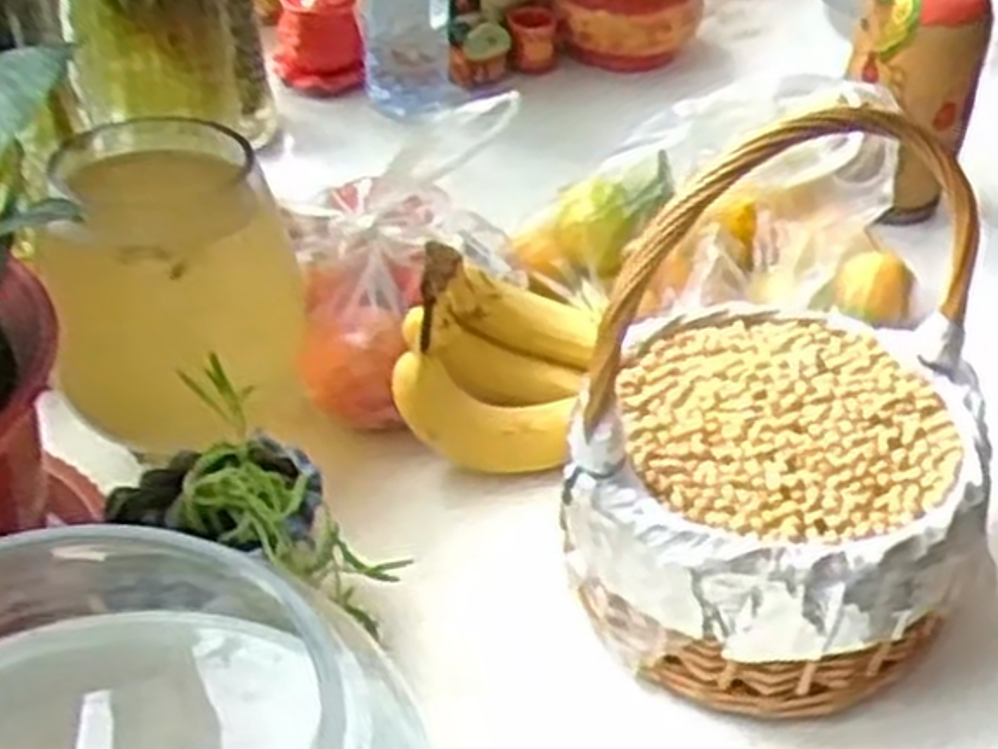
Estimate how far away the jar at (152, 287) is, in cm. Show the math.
Edge pixels: (162, 118), (162, 458)
True size ≈ 17.9 cm
Size in the image = 458 - 118 = 340 px
Focal length ≈ 1360 px
Distance from the camera = focal length · true size / size in the image = 1360 · 17.9 / 340 = 71.6 cm
